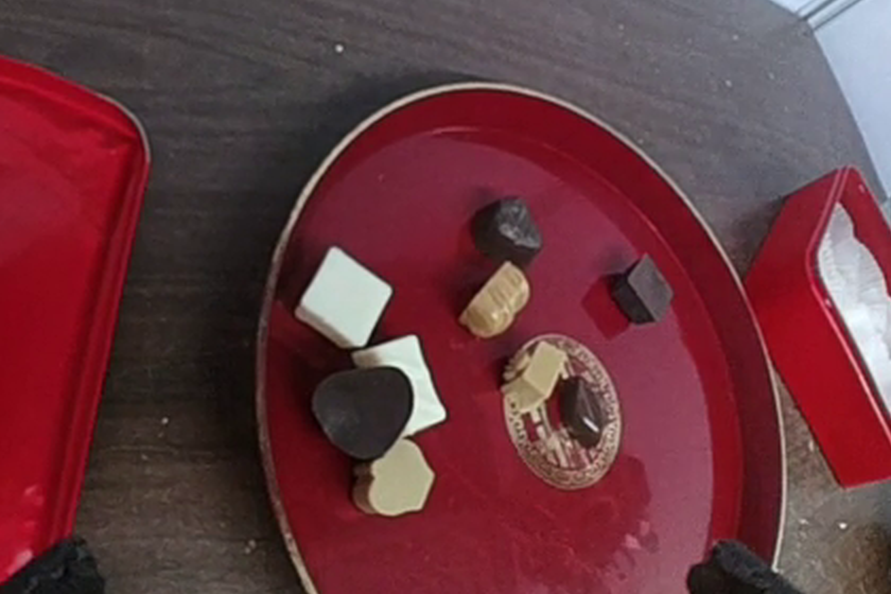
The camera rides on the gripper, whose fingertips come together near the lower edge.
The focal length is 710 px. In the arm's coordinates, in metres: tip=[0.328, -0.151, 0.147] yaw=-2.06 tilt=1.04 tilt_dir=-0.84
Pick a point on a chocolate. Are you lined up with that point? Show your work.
Chocolate: at (361, 406)
Spot straight below the gripper: (175, 581)
Error right in the picture ≈ 0.052 m
Error up in the picture ≈ 0.062 m
Picture right, in the arm's axes = (cos(yaw), sin(yaw)) = (cos(-2.06), sin(-2.06)) = (-0.470, -0.883)
Picture up, in the arm's axes = (-sin(yaw), cos(yaw)) = (0.883, -0.470)
Move = error right × picture right + error up × picture up = 0.052 × (-0.470, -0.883) + 0.062 × (0.883, -0.470) = (0.030, -0.075) m
Goal = tip + move = (0.328, -0.151) + (0.030, -0.075) = (0.358, -0.226) m
Length of the move = √(0.030² + (-0.075)²) = 0.081 m
Lined up (within 0.02 m)? 0.081 ≥ 0.02, so no
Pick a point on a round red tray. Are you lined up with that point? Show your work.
Round red tray: at (527, 590)
Spot straight below the gripper: (175, 581)
Error right in the picture ≈ 0.139 m
Error up in the picture ≈ -0.001 m
Picture right, in the arm's axes = (cos(yaw), sin(yaw)) = (cos(-2.06), sin(-2.06)) = (-0.470, -0.883)
Picture up, in the arm's axes = (-sin(yaw), cos(yaw)) = (0.883, -0.470)
Move = error right × picture right + error up × picture up = 0.139 × (-0.470, -0.883) + (-0.001) × (0.883, -0.470) = (-0.066, -0.122) m
Goal = tip + move = (0.328, -0.151) + (-0.066, -0.122) = (0.262, -0.273) m
Length of the move = √((-0.066)² + (-0.122)²) = 0.139 m
Lined up (within 0.02 m)? 0.139 ≥ 0.02, so no
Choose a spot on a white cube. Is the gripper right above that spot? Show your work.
White cube: at (342, 304)
Spot straight below the gripper: (175, 581)
Error right in the picture ≈ 0.044 m
Error up in the picture ≈ 0.097 m
Picture right, in the arm's axes = (cos(yaw), sin(yaw)) = (cos(-2.06), sin(-2.06)) = (-0.470, -0.883)
Picture up, in the arm's axes = (-sin(yaw), cos(yaw)) = (0.883, -0.470)
Move = error right × picture right + error up × picture up = 0.044 × (-0.470, -0.883) + 0.097 × (0.883, -0.470) = (0.065, -0.084) m
Goal = tip + move = (0.328, -0.151) + (0.065, -0.084) = (0.393, -0.235) m
Length of the move = √(0.065² + (-0.084)²) = 0.106 m
Lined up (within 0.02 m)? 0.106 ≥ 0.02, so no
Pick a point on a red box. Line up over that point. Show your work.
Red box: at (870, 448)
Spot straight below the gripper: (175, 581)
Error right in the picture ≈ 0.425 m
Error up in the picture ≈ 0.062 m
Picture right, in the arm's axes = (cos(yaw), sin(yaw)) = (cos(-2.06), sin(-2.06)) = (-0.470, -0.883)
Picture up, in the arm's axes = (-sin(yaw), cos(yaw)) = (0.883, -0.470)
Move = error right × picture right + error up × picture up = 0.425 × (-0.470, -0.883) + 0.062 × (0.883, -0.470) = (-0.145, -0.404) m
Goal = tip + move = (0.328, -0.151) + (-0.145, -0.404) = (0.183, -0.555) m
Length of the move = √((-0.145)² + (-0.404)²) = 0.429 m
Lined up to begin with (within 0.02 m)? 0.429 ≥ 0.02, so no
